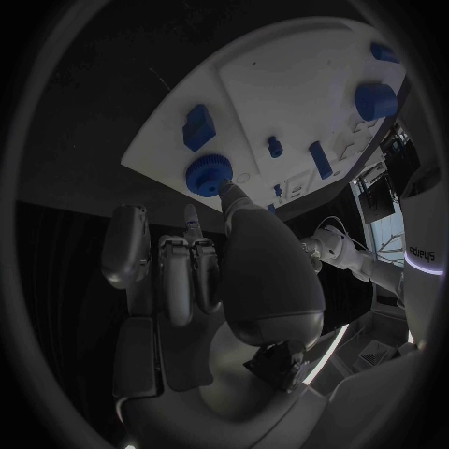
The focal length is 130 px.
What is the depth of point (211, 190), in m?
0.16
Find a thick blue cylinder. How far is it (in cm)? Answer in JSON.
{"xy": [322, 163], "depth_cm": 11.6}
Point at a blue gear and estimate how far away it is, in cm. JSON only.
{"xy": [205, 175], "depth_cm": 14.0}
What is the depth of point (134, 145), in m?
0.09
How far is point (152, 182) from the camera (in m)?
0.15
